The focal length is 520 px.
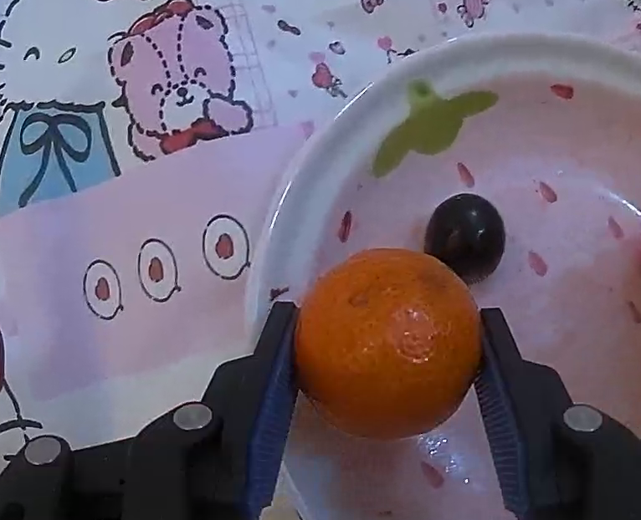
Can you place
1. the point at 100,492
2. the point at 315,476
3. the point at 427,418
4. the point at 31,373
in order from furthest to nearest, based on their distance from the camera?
the point at 31,373 > the point at 315,476 > the point at 427,418 > the point at 100,492

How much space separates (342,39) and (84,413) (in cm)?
15.4

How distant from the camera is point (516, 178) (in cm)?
16.6

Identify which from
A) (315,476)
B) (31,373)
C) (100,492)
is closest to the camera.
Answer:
(100,492)

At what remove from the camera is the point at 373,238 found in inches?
6.11

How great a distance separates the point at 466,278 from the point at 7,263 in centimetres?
14.8

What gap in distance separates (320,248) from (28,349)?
100 mm

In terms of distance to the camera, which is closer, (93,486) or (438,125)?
(93,486)

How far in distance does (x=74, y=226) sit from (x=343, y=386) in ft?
0.35

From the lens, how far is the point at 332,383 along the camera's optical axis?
9.9 cm

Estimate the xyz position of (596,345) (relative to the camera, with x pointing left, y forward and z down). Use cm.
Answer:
(-8.9, 15.1, 3.1)

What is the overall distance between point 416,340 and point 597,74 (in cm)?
13.0

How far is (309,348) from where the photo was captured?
0.10 metres

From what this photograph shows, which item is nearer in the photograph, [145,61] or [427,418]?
[427,418]

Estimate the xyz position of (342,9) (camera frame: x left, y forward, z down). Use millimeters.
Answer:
(-7, 173, -91)

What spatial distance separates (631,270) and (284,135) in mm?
127

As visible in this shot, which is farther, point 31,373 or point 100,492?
point 31,373

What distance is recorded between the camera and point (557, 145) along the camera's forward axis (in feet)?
0.54

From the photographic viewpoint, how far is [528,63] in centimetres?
15.9

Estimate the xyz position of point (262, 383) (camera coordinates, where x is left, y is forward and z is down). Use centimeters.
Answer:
(1.1, 9.2, 2.3)

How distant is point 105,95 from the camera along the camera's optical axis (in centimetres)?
15.8

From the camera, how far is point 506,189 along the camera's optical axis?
0.543 ft

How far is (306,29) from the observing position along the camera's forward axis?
0.17 metres
